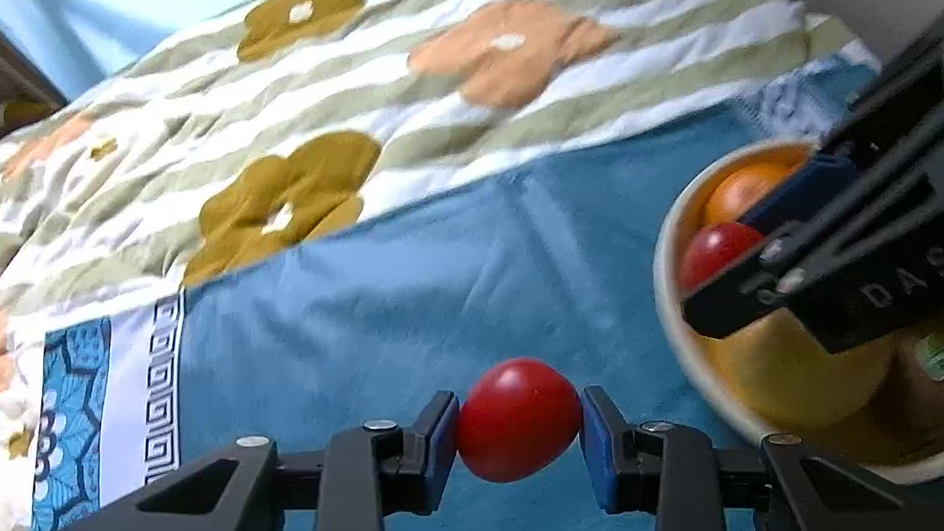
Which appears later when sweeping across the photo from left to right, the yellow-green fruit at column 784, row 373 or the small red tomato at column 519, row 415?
the yellow-green fruit
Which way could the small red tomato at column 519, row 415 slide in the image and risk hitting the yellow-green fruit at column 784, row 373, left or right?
right
